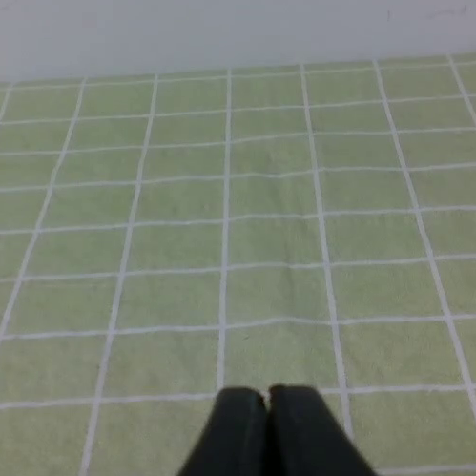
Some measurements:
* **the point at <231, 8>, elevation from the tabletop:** 4 centimeters
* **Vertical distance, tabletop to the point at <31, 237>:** 0 centimeters
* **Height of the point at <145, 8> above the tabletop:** 4 centimeters
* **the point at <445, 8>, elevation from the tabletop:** 3 centimeters
